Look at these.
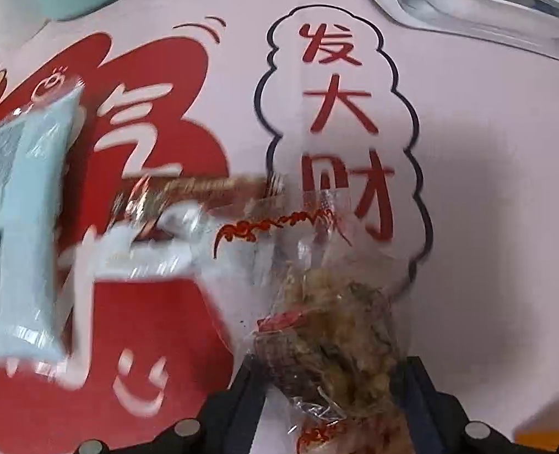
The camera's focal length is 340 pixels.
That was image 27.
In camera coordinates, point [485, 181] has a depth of 6.2 in.
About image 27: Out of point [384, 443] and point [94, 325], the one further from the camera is point [94, 325].
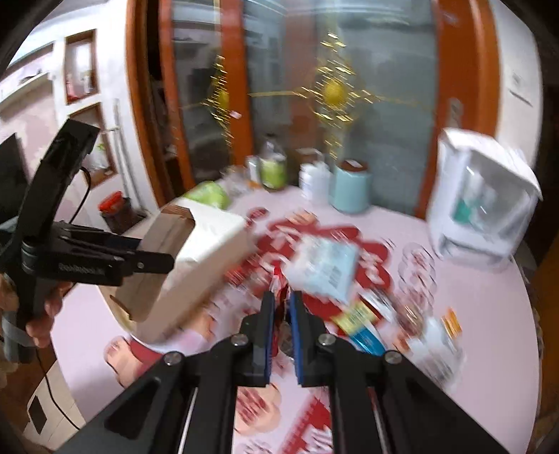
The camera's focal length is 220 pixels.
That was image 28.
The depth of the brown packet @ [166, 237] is 8.0 in.
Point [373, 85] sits 18.4 in from the camera.
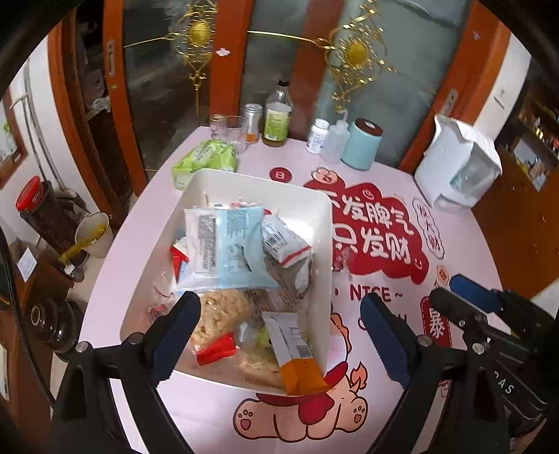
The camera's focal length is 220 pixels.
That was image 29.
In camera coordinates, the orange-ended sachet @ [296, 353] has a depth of 8.6 in.
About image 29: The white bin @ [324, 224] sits 14.2 in from the camera.
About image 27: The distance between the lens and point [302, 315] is 3.9 in.
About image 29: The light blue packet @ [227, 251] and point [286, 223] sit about 6.9 in from each other.
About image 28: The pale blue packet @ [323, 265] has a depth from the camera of 15.9 in.
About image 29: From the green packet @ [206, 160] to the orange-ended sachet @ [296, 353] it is 15.8 in.
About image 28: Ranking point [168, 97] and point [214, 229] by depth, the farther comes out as point [168, 97].
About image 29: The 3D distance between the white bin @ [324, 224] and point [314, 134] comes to 12.8 in.
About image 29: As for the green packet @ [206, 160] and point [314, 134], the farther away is point [314, 134].
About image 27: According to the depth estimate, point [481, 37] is 8.1 in from the camera.
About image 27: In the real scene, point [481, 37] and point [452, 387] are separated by 10.1 in, point to point.
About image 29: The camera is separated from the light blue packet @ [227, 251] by 10.8 in.
